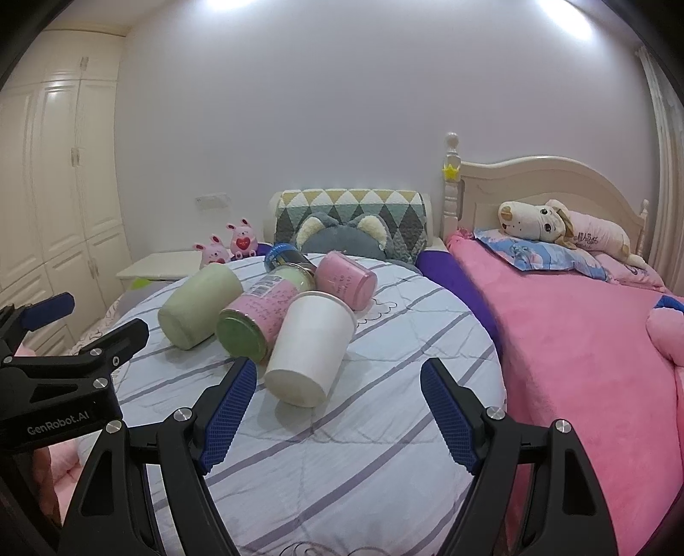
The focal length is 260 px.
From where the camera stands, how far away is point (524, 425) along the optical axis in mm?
64

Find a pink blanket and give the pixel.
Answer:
[578, 341]

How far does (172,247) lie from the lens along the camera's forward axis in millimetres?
1523

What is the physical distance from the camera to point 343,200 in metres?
1.104

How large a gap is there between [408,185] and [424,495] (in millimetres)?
1242

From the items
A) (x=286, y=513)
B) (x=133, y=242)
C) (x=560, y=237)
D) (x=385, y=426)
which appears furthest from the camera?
(x=133, y=242)

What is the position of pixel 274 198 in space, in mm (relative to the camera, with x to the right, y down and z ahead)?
(-298, -450, 1176)

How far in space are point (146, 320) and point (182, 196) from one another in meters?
1.366

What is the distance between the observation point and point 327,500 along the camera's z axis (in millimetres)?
130

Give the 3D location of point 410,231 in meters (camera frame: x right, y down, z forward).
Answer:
(0.303, -0.253, 1.043)

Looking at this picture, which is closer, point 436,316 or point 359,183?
point 436,316

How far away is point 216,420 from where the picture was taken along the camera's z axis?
72 millimetres

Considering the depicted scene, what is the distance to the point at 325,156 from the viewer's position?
45.06 inches

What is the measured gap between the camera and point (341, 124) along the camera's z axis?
41.66 inches

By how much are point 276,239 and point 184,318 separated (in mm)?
923

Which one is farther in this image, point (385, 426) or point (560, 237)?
point (560, 237)

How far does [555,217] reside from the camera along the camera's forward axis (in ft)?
2.764

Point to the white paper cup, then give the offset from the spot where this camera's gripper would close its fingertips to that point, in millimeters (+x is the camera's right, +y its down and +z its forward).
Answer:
[310,347], offset (-22, 6, 73)

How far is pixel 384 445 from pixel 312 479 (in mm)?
57
